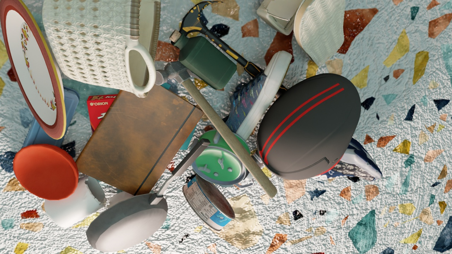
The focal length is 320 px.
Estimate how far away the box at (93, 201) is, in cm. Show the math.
Opposite edges: (58, 225), (126, 193)
Actual size ≈ 16.0 cm
Size in the image = sqrt((126 - 58)^2 + (225 - 193)^2) = 75 px
Distance = focal length * actual size / size in the image = 320 * 16.0 / 75 = 68.3 cm
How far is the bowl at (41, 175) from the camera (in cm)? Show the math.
Opposite edges: (13, 172), (78, 172)
Actual size ≈ 12.2 cm
Size in the image = 78 - 13 = 65 px
Distance = focal length * actual size / size in the image = 320 * 12.2 / 65 = 60.1 cm
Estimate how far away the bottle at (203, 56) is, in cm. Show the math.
Opposite edges: (172, 33), (228, 81)
Actual size ≈ 13.9 cm
Size in the image = sqrt((228 - 172)^2 + (81 - 33)^2) = 74 px
Distance = focal length * actual size / size in the image = 320 * 13.9 / 74 = 60.1 cm
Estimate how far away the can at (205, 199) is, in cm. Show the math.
Opposite edges: (189, 180), (227, 224)
Actual size ≈ 12.9 cm
Size in the image = sqrt((227 - 189)^2 + (224 - 180)^2) = 58 px
Distance = focal length * actual size / size in the image = 320 * 12.9 / 58 = 71.2 cm
